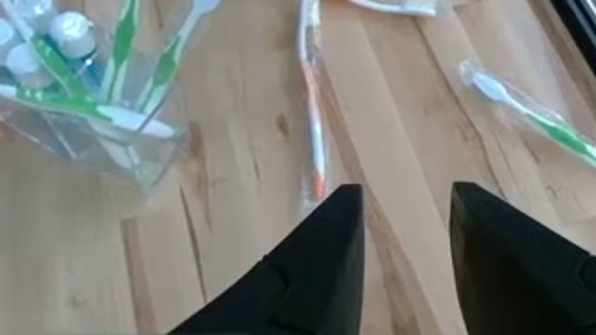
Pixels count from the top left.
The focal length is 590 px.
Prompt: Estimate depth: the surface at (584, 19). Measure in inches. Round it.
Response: About 20 inches

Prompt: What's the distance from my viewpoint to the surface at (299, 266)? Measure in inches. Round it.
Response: About 3 inches

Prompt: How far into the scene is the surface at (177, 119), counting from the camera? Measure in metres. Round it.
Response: About 0.46 metres

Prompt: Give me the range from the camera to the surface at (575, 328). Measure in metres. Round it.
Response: About 0.06 metres

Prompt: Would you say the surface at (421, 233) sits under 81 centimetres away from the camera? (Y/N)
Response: Y

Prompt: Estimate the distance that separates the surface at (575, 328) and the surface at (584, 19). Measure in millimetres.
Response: About 518 millimetres

